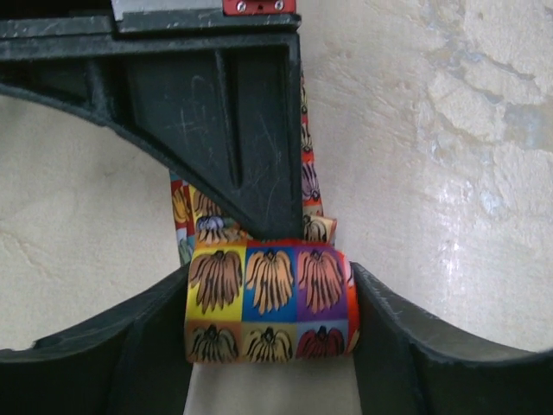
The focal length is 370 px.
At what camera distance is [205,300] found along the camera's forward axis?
115 millimetres

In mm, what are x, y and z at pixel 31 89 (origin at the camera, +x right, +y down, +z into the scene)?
(-75, -36, 117)

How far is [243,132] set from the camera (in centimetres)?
12.3

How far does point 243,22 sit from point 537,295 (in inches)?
6.12

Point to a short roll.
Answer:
(268, 298)

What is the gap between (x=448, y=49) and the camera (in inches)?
7.48

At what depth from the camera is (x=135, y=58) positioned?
0.386ft

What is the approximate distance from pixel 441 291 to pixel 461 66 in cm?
11.6

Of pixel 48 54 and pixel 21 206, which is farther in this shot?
pixel 21 206

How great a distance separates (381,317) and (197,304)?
56mm

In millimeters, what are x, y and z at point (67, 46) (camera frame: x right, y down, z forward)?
(-58, -45, 106)

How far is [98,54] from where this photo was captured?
10.7 cm

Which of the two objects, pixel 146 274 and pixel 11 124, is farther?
pixel 11 124

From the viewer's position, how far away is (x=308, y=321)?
116mm

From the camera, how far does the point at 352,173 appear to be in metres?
0.175

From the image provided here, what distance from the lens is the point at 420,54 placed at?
19.1cm

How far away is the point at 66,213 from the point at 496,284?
19.7cm
